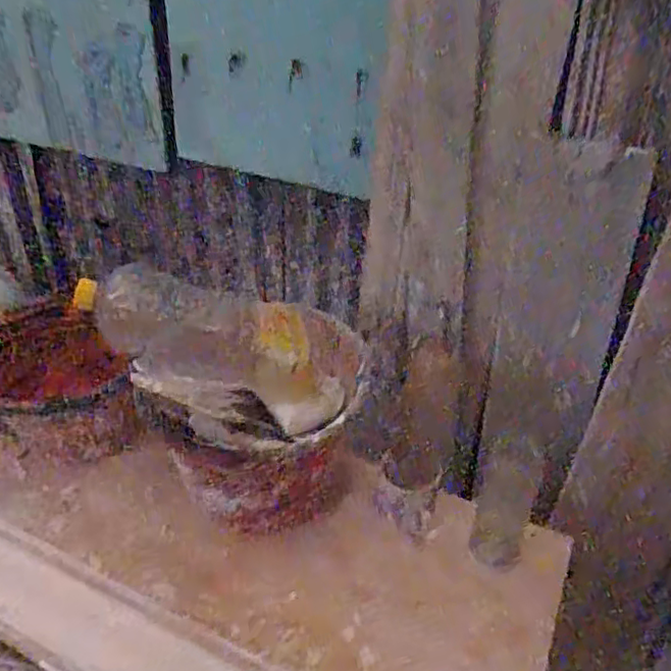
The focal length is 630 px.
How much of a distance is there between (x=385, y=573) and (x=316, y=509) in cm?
11.5

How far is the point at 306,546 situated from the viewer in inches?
31.30

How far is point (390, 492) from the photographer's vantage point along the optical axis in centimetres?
81.8

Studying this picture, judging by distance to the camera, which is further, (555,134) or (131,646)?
(555,134)

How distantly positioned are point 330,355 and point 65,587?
0.415 metres

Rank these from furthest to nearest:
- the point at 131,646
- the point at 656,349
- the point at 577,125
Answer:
the point at 656,349 > the point at 577,125 > the point at 131,646

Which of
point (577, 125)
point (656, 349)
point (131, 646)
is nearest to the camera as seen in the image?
point (131, 646)

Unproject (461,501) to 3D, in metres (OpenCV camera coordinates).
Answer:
(0.166, 0.219, 0.837)

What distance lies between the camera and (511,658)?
72.3cm

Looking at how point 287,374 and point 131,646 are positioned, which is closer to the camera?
point 131,646

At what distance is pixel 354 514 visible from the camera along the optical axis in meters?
0.808

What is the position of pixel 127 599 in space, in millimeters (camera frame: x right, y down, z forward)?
(-229, 290, 698)

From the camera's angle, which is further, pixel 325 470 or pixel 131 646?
pixel 325 470

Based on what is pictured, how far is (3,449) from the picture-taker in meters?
0.940

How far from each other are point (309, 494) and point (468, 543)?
0.708 ft

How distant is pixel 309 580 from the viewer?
2.535ft

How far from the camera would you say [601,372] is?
2.833ft

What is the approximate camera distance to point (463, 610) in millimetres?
762

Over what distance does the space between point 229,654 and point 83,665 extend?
0.498 feet

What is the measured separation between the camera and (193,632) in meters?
0.664

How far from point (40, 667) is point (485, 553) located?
0.528 meters

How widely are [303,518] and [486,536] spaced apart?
0.790 feet

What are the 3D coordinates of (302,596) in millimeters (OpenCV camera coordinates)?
(-40, 313, 762)
